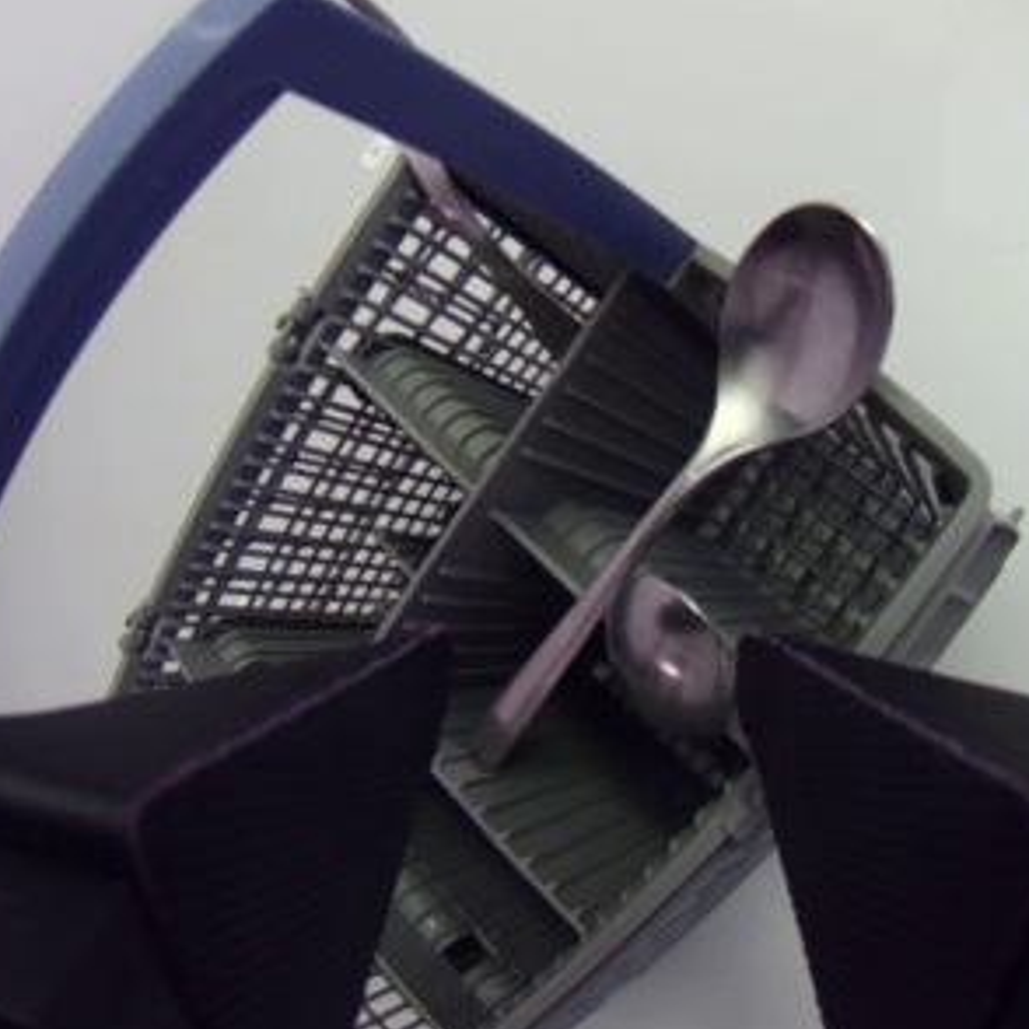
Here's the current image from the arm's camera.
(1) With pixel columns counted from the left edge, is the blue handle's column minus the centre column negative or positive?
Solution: Negative
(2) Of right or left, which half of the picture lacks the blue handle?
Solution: Right
